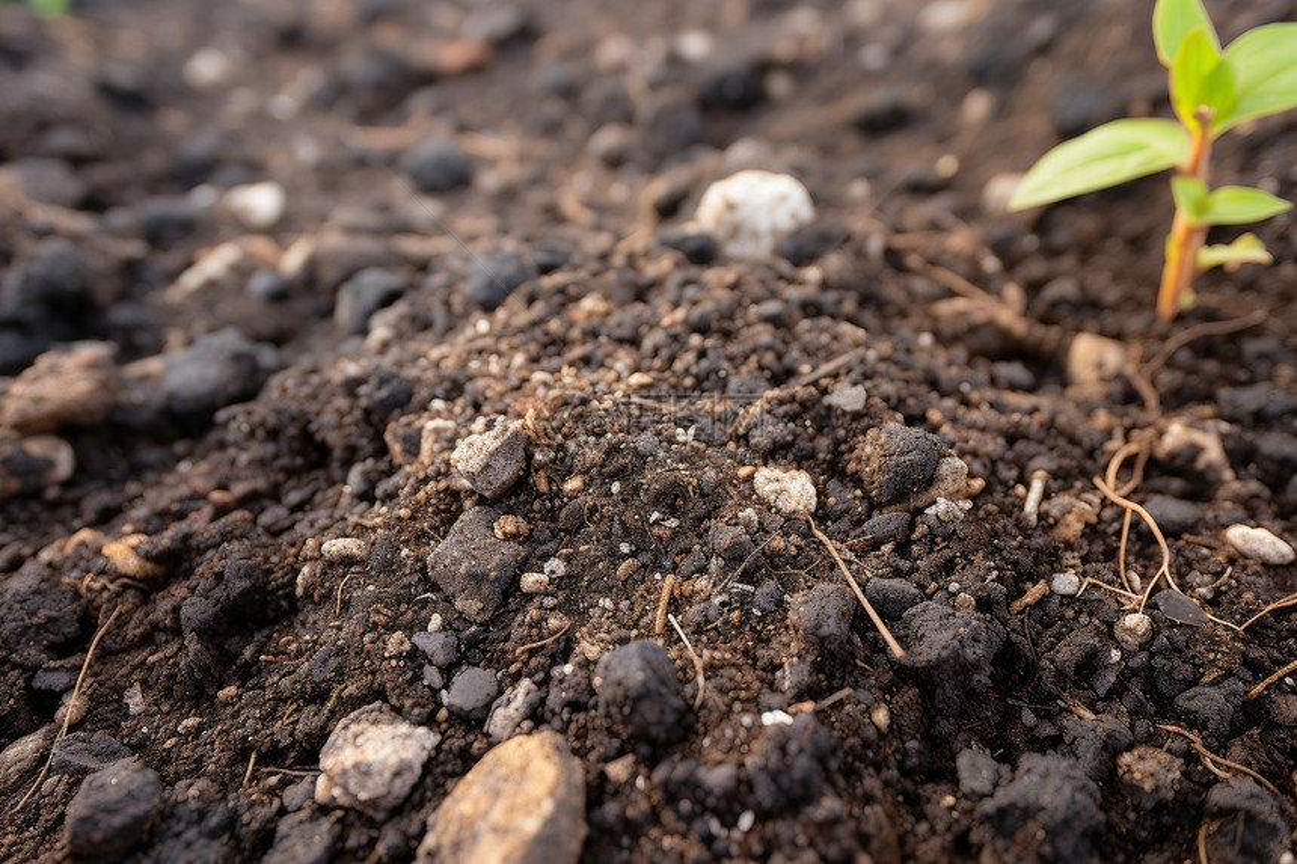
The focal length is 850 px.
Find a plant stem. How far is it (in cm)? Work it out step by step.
Pixel: (1186, 225)
Edges: (1168, 320), (1207, 109)
Apparent span = √((1207 − 1168)² + (320 − 109)²) = 215 px
True span ≈ 3.8 cm
Distance from the camera = focal length × true span ÷ apparent span = 850 × 3.8 ÷ 215 = 15.0 cm
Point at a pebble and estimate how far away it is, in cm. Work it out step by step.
Pixel: (373, 760)
Edges: (315, 801), (424, 727)
Apparent span = √((424 − 315)² + (801 − 727)²) = 132 px
True span ≈ 1.6 cm
Distance from the camera = focal length × true span ÷ apparent span = 850 × 1.6 ÷ 132 = 10.3 cm
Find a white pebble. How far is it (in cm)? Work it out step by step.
Pixel: (754, 211)
Edges: (696, 220), (813, 204)
Apparent span = √((813 − 696)² + (220 − 204)²) = 118 px
True span ≈ 2.3 cm
Distance from the camera = focal length × true span ÷ apparent span = 850 × 2.3 ÷ 118 = 16.6 cm
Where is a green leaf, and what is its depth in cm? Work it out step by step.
Pixel: (1103, 160)
Edges: (1009, 202), (1187, 133)
Apparent span = √((1187 − 1009)² + (202 − 133)²) = 191 px
True span ≈ 3.2 cm
Distance from the camera = focal length × true span ÷ apparent span = 850 × 3.2 ÷ 191 = 14.2 cm
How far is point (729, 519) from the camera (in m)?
0.119
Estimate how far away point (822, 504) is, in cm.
12.2
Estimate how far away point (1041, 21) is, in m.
0.209
